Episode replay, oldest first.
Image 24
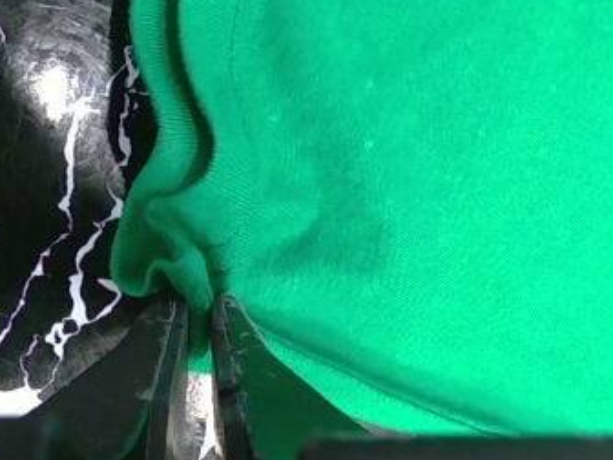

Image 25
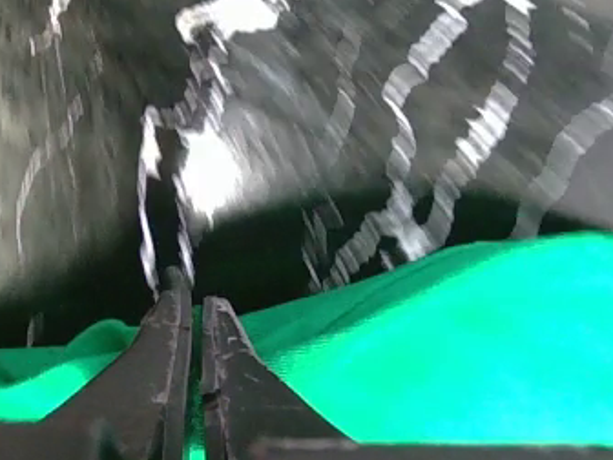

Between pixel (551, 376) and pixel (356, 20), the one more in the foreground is pixel (356, 20).
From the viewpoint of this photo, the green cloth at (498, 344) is 21.0 cm away.
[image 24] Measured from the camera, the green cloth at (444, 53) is 16.4 cm away.
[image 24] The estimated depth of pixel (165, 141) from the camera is 13.5 cm.
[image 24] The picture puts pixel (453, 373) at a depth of 19.7 cm.
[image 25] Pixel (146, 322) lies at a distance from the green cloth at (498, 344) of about 12.2 cm.
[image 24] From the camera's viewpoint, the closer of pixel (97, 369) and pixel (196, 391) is pixel (97, 369).
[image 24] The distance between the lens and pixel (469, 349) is 19.7 cm.
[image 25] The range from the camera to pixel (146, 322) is 12.1 cm.
